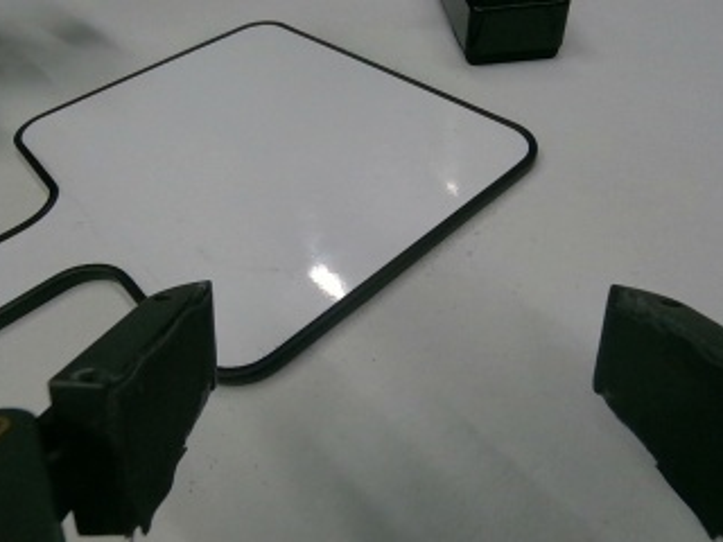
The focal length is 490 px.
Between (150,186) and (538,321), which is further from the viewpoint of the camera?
(150,186)

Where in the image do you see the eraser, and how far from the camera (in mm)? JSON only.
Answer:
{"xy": [504, 25], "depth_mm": 240}

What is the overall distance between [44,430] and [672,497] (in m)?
0.132

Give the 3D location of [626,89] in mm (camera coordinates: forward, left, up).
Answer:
(232, -125, 86)

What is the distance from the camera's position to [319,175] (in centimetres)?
20.1

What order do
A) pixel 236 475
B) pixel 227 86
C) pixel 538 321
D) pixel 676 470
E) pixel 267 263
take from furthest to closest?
1. pixel 227 86
2. pixel 267 263
3. pixel 538 321
4. pixel 236 475
5. pixel 676 470

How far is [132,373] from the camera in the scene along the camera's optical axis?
0.213 ft

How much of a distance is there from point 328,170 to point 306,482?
4.84 inches

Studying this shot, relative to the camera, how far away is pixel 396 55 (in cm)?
26.9

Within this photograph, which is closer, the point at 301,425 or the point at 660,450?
the point at 660,450

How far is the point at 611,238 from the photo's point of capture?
172 millimetres

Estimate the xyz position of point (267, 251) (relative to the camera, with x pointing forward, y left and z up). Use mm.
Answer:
(175, 34, 7)

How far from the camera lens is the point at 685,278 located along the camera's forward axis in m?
0.159

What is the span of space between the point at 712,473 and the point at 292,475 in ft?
0.301

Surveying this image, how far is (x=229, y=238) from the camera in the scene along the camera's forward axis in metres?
0.181

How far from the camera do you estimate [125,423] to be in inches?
2.49

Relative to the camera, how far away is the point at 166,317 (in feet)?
0.258

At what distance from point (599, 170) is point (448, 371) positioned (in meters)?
0.111
